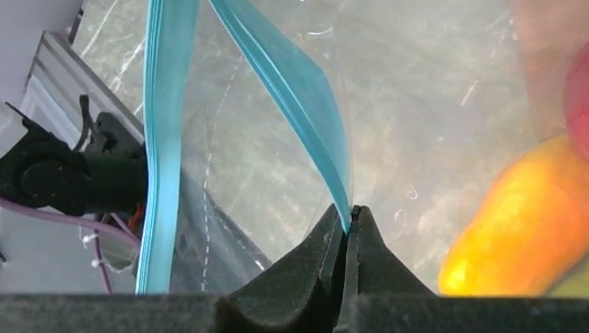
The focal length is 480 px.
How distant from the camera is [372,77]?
361 millimetres

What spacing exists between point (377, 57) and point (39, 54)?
54.4cm

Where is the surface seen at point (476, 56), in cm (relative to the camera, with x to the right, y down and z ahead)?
(12.2, -7.4, 30.8)

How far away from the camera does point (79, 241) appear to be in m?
0.625

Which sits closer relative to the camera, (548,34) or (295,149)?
(548,34)

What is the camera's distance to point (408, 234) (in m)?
0.338

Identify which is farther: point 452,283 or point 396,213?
point 396,213

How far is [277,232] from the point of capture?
0.420m

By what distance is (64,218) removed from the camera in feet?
1.638

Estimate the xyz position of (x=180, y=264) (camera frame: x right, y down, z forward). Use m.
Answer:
(-0.110, 0.097, 0.502)

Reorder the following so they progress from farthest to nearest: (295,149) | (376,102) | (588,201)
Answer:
(295,149) → (376,102) → (588,201)

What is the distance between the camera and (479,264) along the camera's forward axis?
0.233 meters

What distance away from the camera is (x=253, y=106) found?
1.455ft

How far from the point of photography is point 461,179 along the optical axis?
0.312 m

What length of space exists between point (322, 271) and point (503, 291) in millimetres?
170

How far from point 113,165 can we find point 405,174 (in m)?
0.305

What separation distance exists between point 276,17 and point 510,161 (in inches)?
9.51

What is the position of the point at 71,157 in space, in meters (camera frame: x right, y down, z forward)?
(-0.199, -0.009, 0.469)

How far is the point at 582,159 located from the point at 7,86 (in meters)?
0.737

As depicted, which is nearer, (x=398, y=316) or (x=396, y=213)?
(x=398, y=316)

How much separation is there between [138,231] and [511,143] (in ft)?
1.299

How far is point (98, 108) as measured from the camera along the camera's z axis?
0.604 metres

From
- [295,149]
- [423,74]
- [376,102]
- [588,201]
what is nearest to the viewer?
[588,201]
